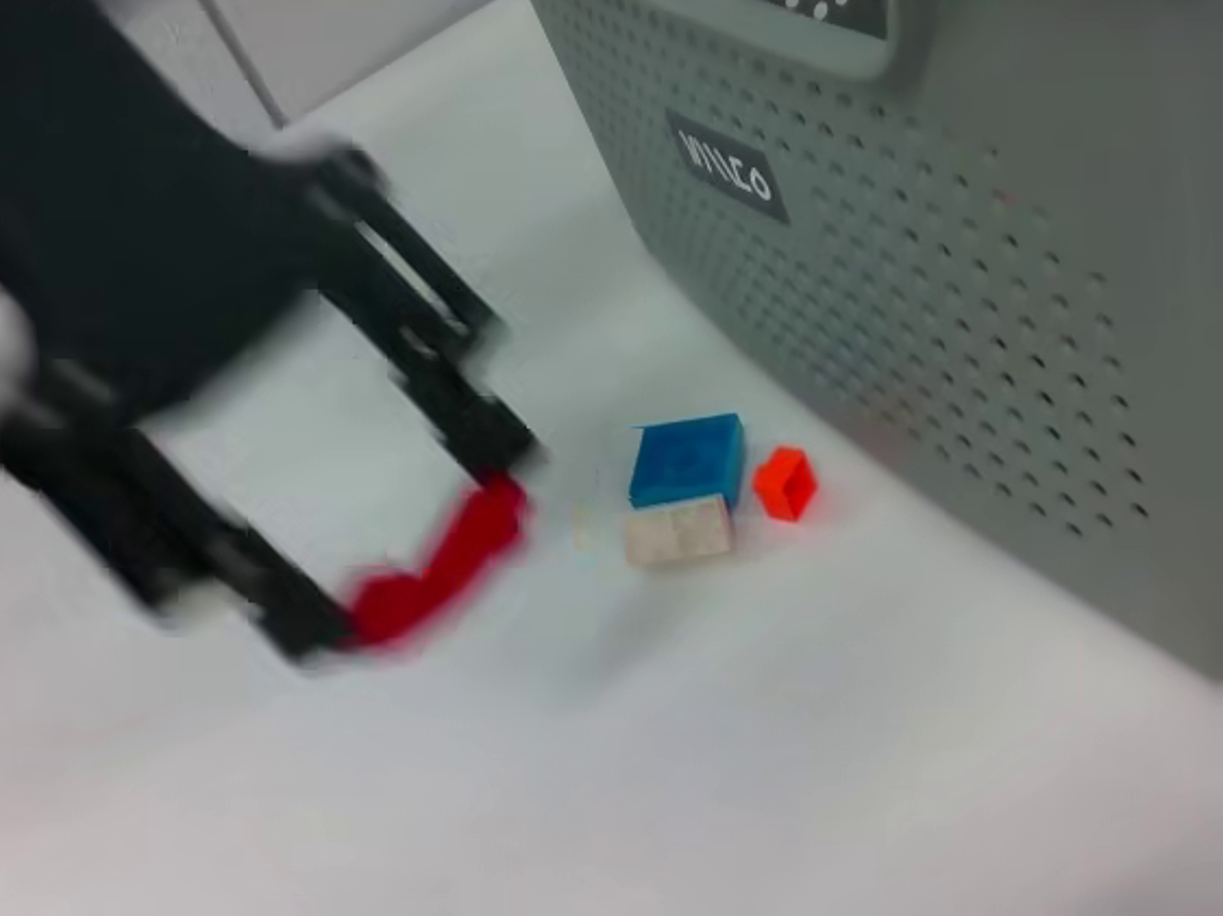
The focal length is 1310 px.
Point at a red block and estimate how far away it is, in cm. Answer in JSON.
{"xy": [784, 481], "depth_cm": 37.7}
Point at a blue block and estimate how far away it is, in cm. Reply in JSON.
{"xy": [693, 458], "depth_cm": 40.6}
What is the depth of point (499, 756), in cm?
36.8
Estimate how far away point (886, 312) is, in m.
0.306
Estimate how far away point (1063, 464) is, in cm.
27.9
